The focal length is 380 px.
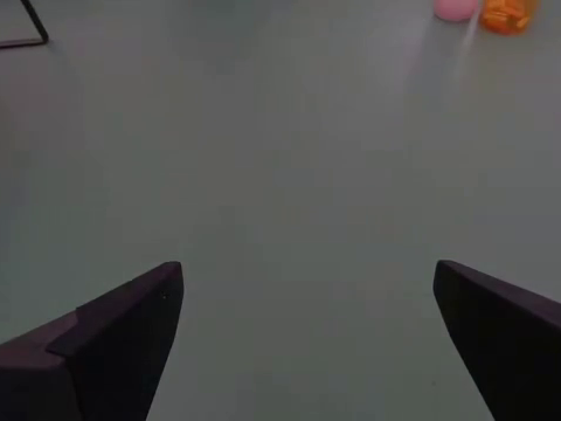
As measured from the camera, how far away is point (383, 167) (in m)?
0.24

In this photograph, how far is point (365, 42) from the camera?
31.3 centimetres

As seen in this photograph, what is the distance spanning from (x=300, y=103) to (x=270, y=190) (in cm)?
8.1

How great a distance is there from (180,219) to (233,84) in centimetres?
12.6

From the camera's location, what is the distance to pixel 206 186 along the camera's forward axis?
0.24 metres

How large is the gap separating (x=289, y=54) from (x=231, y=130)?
3.73 inches

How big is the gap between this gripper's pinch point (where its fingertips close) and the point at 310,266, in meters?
0.09

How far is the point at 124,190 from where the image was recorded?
0.24m

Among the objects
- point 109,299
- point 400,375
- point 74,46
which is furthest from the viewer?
point 74,46

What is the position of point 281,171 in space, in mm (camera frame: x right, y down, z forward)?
(0, -25, 242)

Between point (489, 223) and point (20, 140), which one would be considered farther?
point (20, 140)

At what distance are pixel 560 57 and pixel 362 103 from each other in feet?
0.51

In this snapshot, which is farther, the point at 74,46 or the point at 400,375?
the point at 74,46

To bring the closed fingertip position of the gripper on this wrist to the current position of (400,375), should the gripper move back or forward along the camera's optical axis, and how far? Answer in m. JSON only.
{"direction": "forward", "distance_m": 0.059}

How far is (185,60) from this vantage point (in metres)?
0.32

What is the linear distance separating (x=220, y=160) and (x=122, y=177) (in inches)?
2.61

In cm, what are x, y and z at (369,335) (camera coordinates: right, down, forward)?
(4.2, 5.9, 18.0)

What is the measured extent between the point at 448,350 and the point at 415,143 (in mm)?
131

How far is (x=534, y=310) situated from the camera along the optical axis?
0.07 m

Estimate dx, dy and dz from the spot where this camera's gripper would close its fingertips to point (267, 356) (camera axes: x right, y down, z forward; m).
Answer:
(-0.015, 0.049, 0.069)

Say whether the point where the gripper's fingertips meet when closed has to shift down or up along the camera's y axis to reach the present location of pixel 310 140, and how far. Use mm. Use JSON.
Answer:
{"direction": "up", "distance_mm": 67}

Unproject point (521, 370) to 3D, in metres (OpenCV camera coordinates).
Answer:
(0.048, 0.032, 0.074)

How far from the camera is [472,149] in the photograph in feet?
0.79

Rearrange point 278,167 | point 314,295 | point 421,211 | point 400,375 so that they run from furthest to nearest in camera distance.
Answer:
point 278,167 → point 421,211 → point 314,295 → point 400,375

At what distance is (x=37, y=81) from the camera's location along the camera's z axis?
0.32m

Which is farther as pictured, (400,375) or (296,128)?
(296,128)

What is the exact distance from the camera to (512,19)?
0.979 feet
